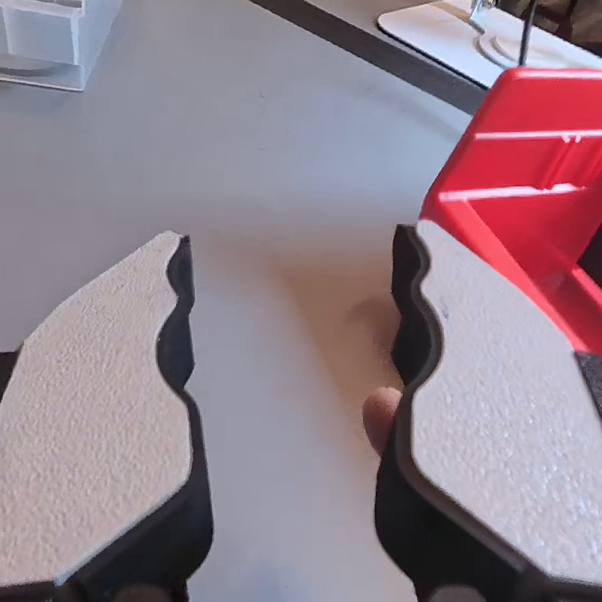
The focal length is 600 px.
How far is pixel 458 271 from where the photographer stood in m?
0.11

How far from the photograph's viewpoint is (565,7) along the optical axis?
2.65 m

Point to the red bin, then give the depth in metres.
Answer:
(592, 116), 0.241 metres

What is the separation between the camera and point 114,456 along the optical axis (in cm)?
7.6

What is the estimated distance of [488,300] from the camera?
103 mm

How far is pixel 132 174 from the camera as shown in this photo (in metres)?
0.30

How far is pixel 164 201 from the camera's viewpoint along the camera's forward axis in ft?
0.94

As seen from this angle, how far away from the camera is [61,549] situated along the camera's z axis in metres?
0.07

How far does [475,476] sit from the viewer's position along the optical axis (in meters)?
0.07
